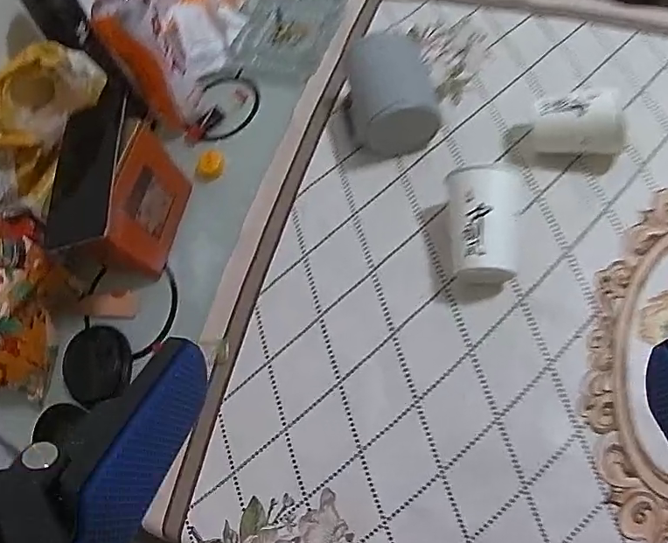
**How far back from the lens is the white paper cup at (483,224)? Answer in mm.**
~423 millimetres

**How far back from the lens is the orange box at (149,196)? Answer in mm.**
~511 millimetres

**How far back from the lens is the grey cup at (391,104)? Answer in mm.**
~482 millimetres

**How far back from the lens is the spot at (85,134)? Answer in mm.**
~480 millimetres

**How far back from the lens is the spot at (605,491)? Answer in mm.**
~369 millimetres

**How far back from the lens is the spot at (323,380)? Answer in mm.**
~465 millimetres

